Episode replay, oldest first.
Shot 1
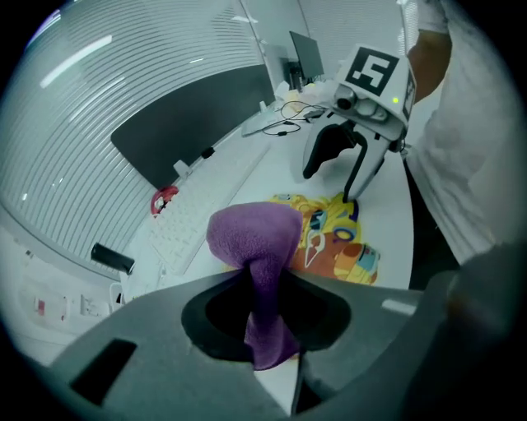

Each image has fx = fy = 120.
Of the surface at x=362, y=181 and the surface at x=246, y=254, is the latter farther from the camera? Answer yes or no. no
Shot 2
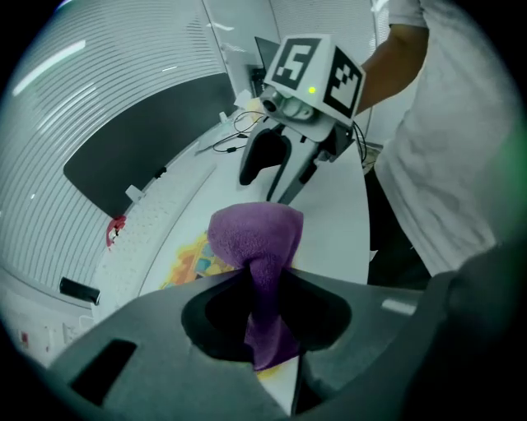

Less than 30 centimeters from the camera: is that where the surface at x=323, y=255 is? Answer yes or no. yes
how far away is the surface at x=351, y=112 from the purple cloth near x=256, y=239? It comes to 15.2 centimeters.
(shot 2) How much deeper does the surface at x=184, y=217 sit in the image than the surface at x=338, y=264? by 9.3 centimeters
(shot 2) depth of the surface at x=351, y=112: Close to 8.9 centimeters.
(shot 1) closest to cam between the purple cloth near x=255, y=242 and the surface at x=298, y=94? The purple cloth near x=255, y=242, I think.
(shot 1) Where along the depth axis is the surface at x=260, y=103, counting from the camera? Around 54.5 centimeters.
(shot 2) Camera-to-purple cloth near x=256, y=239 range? Maybe 9.3 centimeters.
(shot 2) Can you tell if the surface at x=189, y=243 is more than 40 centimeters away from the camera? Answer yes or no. no
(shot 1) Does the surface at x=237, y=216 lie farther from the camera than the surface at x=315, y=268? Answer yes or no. no
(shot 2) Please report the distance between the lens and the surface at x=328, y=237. Looks like 14.4 centimeters.
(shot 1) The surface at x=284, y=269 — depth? Its depth is about 8.9 centimeters.
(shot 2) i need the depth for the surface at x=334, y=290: 5.0 centimeters or so.
